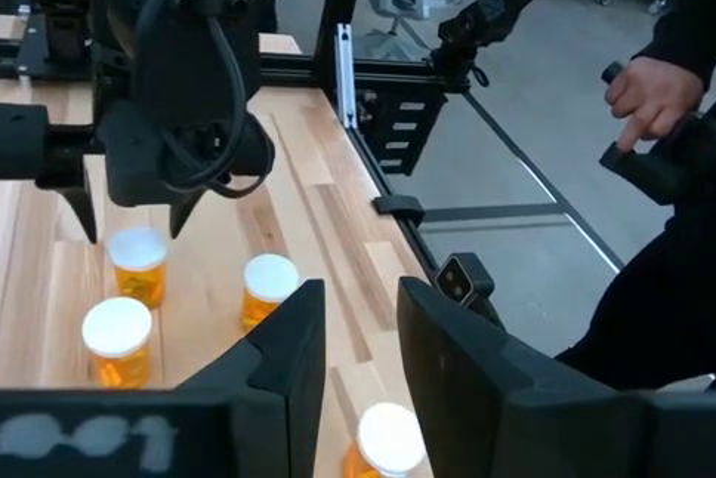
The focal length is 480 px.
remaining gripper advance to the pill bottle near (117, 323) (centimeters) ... 18.9
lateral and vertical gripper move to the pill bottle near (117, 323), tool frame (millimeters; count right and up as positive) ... [-153, -128]
